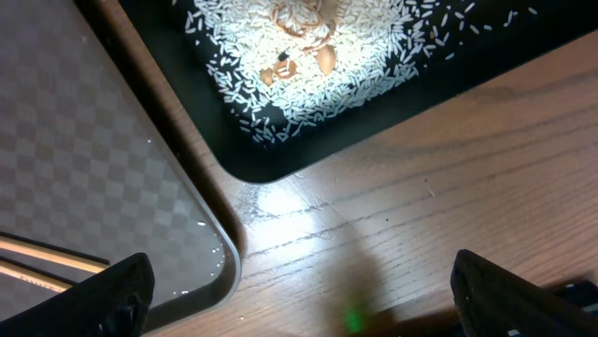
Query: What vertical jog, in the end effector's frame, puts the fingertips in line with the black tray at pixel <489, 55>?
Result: 5.7cm up.
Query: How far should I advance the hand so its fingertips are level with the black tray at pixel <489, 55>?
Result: 11.8cm.
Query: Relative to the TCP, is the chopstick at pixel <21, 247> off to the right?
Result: No.
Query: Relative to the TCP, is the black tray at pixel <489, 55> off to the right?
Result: Yes.
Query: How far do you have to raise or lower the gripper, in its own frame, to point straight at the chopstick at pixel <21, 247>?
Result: 8.4cm down.
